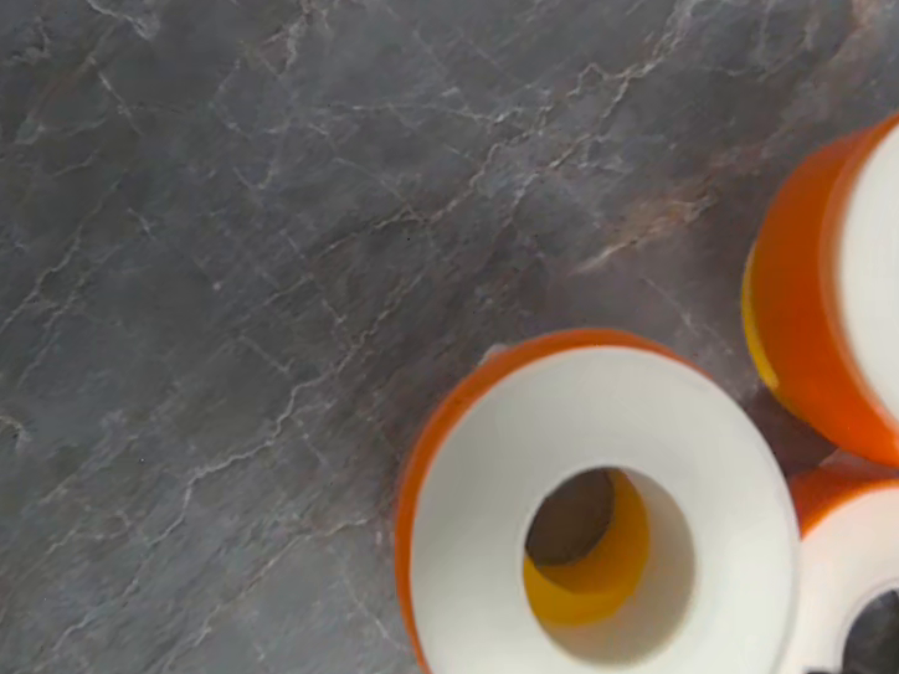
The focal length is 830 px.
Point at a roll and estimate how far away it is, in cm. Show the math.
Pixel: (601, 665)
Edge pixels: (397, 580), (791, 538)
Size in the image = √((791 − 397)² + (580 − 538)²) = 396 px
True size ≈ 6.9 cm
Distance from the camera = focal length × true size ÷ size in the image = 830 × 6.9 ÷ 396 = 14.5 cm
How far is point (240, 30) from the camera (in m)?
0.190
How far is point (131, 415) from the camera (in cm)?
17.9
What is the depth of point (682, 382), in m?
0.146
